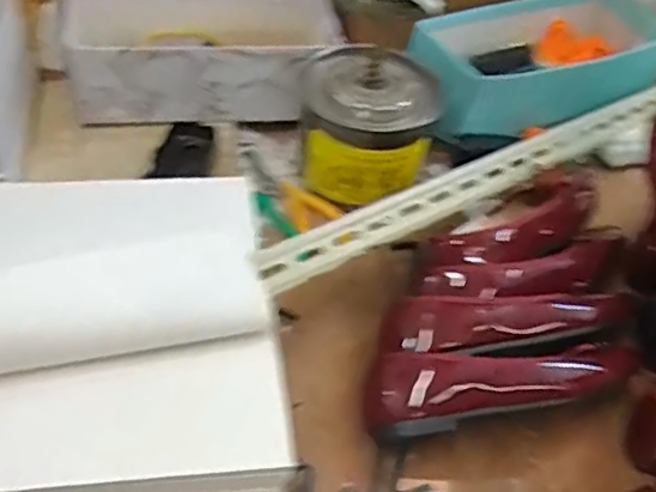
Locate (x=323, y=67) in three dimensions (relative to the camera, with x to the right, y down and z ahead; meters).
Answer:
(-0.005, -0.175, 0.716)

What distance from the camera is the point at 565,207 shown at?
0.69m

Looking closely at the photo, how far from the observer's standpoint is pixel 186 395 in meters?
0.46

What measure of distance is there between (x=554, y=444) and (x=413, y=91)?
344 millimetres

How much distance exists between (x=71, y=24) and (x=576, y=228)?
53.8cm

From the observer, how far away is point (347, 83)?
28.00 inches

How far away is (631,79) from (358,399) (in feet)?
1.80

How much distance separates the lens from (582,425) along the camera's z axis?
616mm

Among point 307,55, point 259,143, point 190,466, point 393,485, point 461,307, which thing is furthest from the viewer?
point 259,143

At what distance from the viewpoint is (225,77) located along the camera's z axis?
2.467 feet

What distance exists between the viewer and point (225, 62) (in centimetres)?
74.3

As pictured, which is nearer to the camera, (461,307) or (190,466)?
(190,466)

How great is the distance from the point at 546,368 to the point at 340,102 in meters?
0.31

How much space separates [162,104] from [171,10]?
117mm

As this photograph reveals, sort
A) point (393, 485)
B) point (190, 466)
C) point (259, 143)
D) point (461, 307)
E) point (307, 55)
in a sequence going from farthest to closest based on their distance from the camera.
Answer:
point (259, 143), point (307, 55), point (461, 307), point (393, 485), point (190, 466)

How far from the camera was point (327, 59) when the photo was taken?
712mm

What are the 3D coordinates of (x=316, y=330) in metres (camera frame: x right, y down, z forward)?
(-0.010, 0.075, 0.622)

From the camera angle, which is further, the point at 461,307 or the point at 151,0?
the point at 151,0

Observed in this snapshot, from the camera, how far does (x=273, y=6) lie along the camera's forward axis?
0.80 m

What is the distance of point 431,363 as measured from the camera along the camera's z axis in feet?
1.86

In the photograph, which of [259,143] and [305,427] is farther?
[259,143]

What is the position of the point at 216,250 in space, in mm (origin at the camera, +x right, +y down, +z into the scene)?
(-86, 4, 546)

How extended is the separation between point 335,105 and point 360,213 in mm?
158
